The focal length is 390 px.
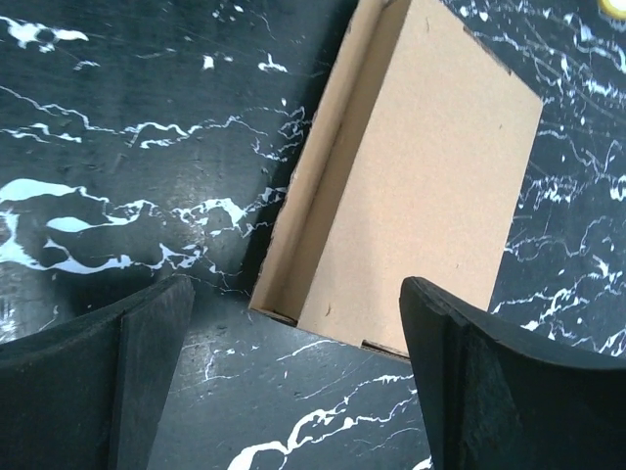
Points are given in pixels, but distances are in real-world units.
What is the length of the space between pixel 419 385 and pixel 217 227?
12.1 cm

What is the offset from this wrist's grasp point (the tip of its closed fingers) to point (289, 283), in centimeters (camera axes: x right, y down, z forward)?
(-0.5, 0.6, 4.8)

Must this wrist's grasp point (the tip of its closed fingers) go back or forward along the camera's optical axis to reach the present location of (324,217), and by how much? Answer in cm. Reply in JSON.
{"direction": "forward", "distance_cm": 4.7}

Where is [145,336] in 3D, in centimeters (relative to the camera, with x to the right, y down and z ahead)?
(-4.8, 2.8, 10.9)

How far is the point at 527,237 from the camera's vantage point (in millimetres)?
320

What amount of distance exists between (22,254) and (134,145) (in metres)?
0.064

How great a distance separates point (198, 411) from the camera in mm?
193

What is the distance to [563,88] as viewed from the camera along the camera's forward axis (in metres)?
0.339

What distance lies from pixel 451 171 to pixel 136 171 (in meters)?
0.171

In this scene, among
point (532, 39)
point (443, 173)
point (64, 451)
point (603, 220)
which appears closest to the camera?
point (64, 451)

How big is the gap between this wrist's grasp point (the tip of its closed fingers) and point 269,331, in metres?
0.072

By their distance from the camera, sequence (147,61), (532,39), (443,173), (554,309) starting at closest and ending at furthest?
1. (147,61)
2. (443,173)
3. (532,39)
4. (554,309)

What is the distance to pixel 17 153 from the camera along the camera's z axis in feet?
0.507

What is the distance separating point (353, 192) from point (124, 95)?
116mm

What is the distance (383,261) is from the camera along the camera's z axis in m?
0.205

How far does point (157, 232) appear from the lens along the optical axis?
0.594 ft

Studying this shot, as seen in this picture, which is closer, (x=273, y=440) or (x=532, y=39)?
(x=273, y=440)

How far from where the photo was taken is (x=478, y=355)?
0.083m

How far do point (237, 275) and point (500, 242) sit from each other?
6.74 inches

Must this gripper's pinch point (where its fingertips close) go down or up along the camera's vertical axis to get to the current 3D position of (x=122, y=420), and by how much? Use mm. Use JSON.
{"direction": "down", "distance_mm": 29}

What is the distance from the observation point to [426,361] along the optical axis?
0.385 ft

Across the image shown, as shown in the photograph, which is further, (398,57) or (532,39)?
(532,39)

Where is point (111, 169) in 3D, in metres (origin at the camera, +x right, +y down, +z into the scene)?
(-0.091, -0.031, 0.171)

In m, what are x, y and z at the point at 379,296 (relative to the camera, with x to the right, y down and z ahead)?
(0.035, 0.030, 0.204)

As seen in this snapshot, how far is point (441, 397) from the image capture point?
0.105 meters

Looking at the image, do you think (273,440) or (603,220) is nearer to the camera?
(273,440)
